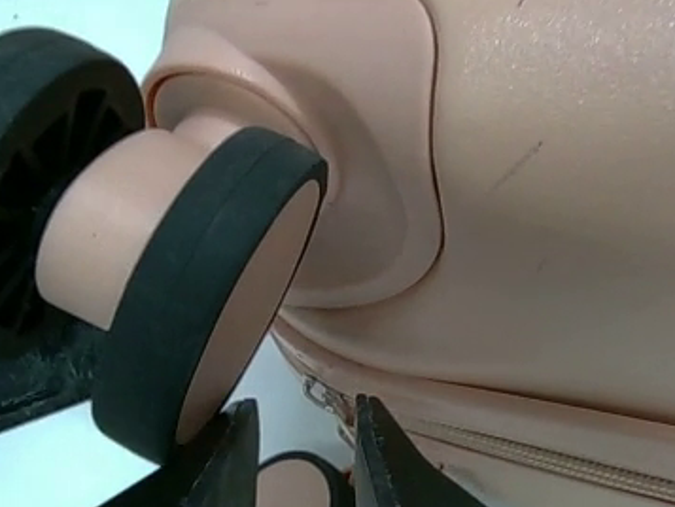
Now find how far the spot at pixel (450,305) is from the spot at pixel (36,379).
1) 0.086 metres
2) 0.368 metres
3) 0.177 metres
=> 1
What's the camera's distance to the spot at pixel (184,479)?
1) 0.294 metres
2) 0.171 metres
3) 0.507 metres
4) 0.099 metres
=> 4
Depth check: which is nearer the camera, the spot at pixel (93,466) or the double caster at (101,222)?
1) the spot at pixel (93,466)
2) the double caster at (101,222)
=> 2
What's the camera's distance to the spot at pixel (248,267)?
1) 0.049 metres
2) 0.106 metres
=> 2
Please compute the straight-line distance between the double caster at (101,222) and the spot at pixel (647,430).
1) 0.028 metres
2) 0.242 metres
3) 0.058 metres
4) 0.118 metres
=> 4
